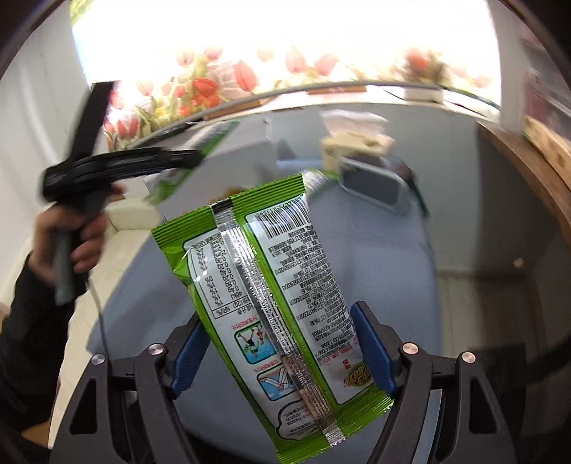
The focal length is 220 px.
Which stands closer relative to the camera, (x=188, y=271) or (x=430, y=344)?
(x=188, y=271)

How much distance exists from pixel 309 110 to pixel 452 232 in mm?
636

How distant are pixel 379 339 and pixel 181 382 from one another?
7.7 cm

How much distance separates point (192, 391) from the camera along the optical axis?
20.4 centimetres

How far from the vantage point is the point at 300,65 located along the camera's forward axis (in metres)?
0.42

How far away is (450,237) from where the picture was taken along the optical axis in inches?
24.95

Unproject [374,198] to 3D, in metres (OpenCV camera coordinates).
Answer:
(0.159, -0.082, 0.348)

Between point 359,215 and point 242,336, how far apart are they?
31.0 centimetres

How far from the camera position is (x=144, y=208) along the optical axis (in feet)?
2.97

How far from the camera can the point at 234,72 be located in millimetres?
452

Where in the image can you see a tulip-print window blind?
[250,72]

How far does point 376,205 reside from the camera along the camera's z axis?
0.35 metres

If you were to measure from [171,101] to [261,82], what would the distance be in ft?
1.02

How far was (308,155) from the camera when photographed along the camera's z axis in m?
0.61

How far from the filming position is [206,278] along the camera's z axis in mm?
84

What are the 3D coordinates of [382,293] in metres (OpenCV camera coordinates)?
(0.122, 0.057, 0.241)

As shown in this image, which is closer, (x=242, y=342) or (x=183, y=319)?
(x=242, y=342)
